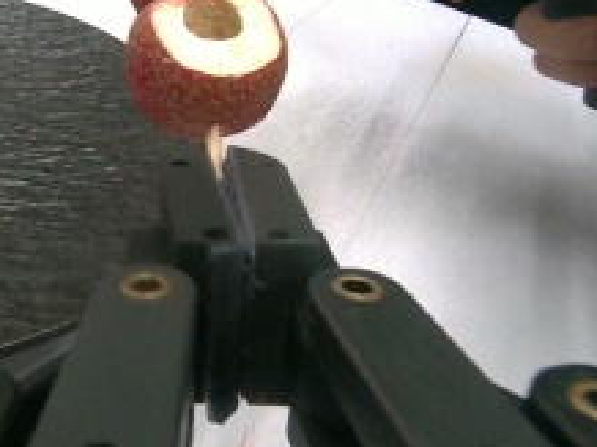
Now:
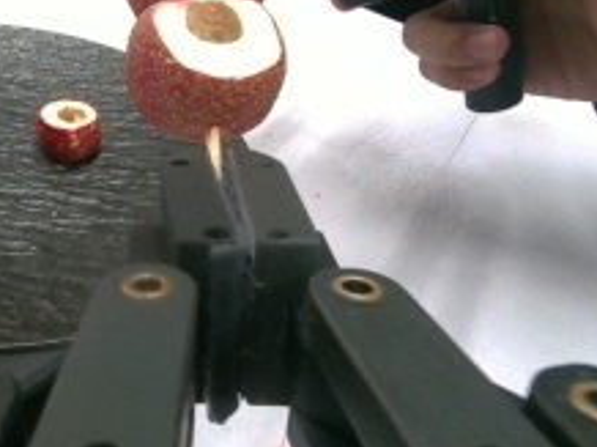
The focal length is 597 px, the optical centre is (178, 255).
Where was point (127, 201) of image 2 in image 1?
[60, 181]
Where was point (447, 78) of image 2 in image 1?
moved
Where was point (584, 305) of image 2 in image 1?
[559, 272]
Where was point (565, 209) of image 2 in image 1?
[535, 169]
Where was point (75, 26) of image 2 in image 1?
out of view
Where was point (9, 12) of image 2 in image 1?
out of view
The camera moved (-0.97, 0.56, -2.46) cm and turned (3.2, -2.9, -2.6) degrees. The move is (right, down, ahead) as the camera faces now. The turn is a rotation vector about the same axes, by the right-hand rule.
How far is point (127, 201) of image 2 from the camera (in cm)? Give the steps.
Match in image 1: (60, 181)
Lens distortion: small
Without the rotation = (60, 181) rotated by (-3.2, 2.9, 2.6) degrees = (94, 211)
Disparity in x = 94 - 127 = -33 px
Pixels from centre = 94 - 178 = -84 px
Depth = (focal length * move right - pixels from centre * move ahead) / disparity = (597 * (-0.97) - (-84) * (-2.46)) / (-33) = (-579.09 - 206.64) / (-33) = -785.73 / (-33) = 23.8 cm
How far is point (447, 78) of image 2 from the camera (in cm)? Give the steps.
Match in image 1: it moved, so can't triangulate
Depth by eye ~ 25.8 cm
